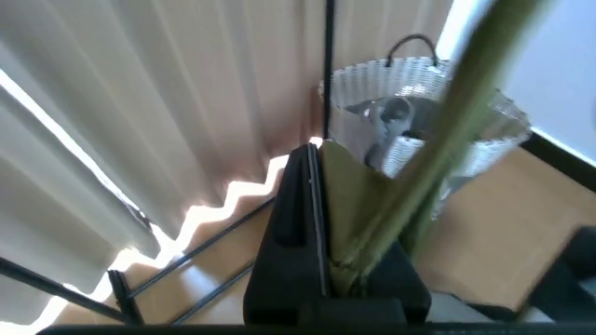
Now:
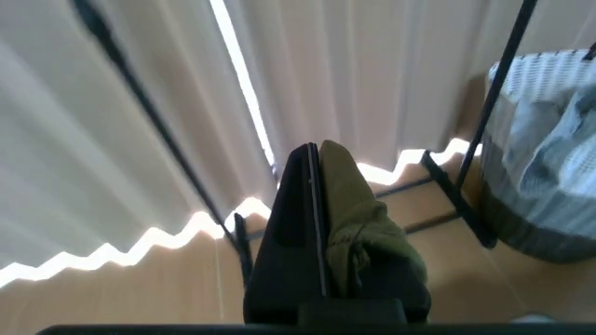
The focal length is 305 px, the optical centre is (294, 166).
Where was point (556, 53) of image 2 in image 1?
[366, 64]
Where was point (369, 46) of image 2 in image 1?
[205, 79]
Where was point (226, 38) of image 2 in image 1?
[24, 102]
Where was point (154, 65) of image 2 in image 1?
out of view
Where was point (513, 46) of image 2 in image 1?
[328, 69]
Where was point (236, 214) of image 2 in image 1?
[111, 272]
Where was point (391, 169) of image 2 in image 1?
[263, 181]
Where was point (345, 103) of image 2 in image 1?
[197, 135]
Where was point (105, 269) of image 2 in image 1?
out of view
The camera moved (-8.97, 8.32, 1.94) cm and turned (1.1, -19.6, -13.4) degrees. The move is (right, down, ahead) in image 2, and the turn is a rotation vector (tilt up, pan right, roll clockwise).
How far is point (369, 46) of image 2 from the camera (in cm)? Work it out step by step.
Same point in image 1: (205, 79)
Lens distortion: small
With the camera's turn undone = (205, 79) rotated by (-1.1, 19.6, 13.4) degrees = (332, 82)
Shift in x = 332 - 369 = -37 px
Pixels from centre = 332 - 294 = 38 px
Depth = (focal length · move right - pixels from centre · move ahead) / shift = (305 · (-8.97) - 38 · 1.94) / (-37) = (-2735.85 - 73.72) / (-37) = -2809.57 / (-37) = 75.9 cm
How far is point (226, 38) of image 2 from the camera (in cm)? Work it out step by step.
Same point in image 1: (24, 102)
Lens distortion: small
With the camera's turn undone = (24, 102) rotated by (-1.1, 19.6, 13.4) degrees = (187, 81)
Shift in y = 81 - 38 = 43 px
Pixels from centre = 81 - 166 = -85 px
Depth = (focal length · move down - pixels from centre · move ahead) / shift = (305 · 8.32 - (-85) · 1.94) / 43 = (2537.6 - (-164.9)) / 43 = 2702.5 / 43 = 62.8 cm
